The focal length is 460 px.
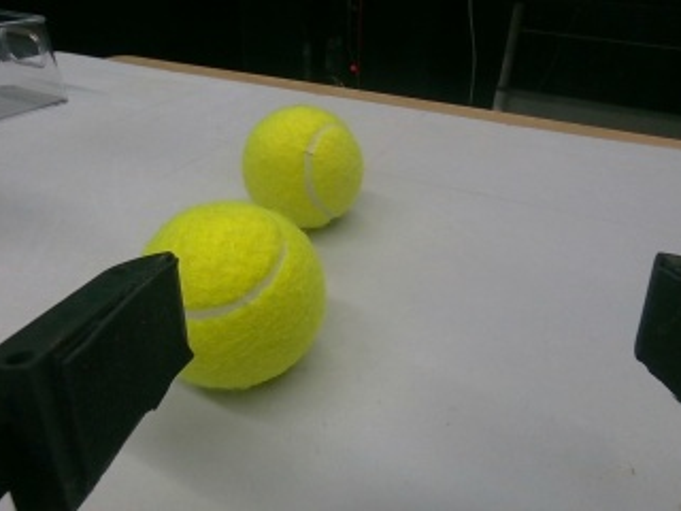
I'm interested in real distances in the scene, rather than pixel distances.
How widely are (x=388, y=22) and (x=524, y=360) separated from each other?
1.67 m

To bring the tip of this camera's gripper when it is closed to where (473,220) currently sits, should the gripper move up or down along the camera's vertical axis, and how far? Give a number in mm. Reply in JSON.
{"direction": "up", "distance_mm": 30}

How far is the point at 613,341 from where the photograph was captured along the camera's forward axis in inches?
7.62

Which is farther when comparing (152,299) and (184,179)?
(184,179)

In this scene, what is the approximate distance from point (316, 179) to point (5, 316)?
0.15 meters

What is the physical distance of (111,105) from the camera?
0.45 metres

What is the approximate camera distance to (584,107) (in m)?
1.40

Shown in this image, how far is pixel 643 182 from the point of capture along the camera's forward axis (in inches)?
12.46

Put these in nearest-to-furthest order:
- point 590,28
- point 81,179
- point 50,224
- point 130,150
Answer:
point 50,224, point 81,179, point 130,150, point 590,28

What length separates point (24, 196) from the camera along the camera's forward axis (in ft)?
0.99

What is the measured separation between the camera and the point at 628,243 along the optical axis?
0.836 ft

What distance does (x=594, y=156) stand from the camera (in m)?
0.35

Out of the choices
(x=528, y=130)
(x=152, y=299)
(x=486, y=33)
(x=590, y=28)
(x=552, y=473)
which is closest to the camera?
(x=152, y=299)

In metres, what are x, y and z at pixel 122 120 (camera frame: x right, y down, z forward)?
(-0.190, -0.118, 0.415)

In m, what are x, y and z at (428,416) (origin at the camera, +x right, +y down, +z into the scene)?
(0.032, 0.059, 0.166)

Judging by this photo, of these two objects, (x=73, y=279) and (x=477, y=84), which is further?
(x=477, y=84)

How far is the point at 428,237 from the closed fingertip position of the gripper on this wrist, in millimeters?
154

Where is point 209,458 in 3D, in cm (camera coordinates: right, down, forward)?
(-4.3, 6.7, 15.4)

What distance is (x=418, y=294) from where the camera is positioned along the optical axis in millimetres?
221

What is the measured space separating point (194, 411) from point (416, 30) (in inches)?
64.90

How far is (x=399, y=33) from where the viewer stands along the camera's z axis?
5.273ft

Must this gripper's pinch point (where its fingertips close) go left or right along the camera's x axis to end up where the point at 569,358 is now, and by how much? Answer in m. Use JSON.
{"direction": "right", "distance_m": 0.079}

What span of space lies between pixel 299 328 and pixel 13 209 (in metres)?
0.23

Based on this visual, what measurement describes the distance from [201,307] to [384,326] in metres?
0.09

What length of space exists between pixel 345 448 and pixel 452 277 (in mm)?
108

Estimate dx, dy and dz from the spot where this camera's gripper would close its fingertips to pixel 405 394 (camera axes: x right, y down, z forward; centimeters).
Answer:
(0.8, 4.4, 6.2)

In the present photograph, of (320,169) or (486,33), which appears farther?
(486,33)
